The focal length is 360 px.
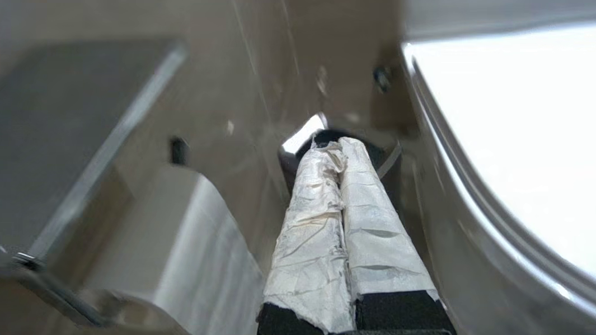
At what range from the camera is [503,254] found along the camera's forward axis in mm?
402

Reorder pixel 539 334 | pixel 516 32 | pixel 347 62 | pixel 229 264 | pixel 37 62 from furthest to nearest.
pixel 347 62, pixel 516 32, pixel 539 334, pixel 229 264, pixel 37 62

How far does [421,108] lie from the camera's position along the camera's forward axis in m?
0.593

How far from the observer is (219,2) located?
0.546 m

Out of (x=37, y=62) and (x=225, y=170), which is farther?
(x=225, y=170)

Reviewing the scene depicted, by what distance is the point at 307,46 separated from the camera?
3.359ft

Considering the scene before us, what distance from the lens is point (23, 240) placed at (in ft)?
0.408

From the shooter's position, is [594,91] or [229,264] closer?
[229,264]

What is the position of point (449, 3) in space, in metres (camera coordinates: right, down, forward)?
(0.270, -0.291, 0.646)

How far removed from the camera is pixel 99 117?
17.7 cm

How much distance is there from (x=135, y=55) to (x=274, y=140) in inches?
23.35

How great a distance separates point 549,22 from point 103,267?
2.559 ft

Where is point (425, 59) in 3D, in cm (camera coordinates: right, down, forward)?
(21.7, -18.4, 61.9)

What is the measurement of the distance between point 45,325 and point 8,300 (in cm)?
3.8

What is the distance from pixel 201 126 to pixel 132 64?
262 mm

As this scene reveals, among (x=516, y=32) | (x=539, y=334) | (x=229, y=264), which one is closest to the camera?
(x=229, y=264)

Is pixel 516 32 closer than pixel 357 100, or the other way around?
pixel 516 32

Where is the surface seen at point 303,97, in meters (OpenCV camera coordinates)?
(0.016, -0.217, 1.130)

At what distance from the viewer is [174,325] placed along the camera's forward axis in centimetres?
24.8

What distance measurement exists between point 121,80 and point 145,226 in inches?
4.15

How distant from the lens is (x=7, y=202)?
0.140 metres

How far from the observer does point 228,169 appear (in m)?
0.553

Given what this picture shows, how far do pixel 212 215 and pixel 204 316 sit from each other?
78mm
